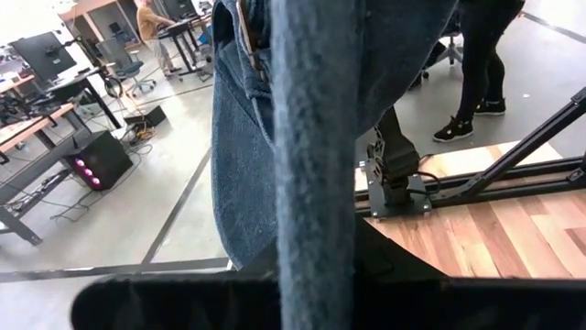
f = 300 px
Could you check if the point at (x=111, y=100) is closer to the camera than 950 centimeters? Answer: Yes.
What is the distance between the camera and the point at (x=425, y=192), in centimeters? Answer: Around 66.4 centimeters.
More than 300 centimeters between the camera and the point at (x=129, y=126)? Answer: Yes.
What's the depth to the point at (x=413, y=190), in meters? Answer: Around 0.672 meters.
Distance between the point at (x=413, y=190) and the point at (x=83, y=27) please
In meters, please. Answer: Around 5.596 meters.
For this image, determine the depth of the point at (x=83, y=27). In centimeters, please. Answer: Around 446.6 centimeters.
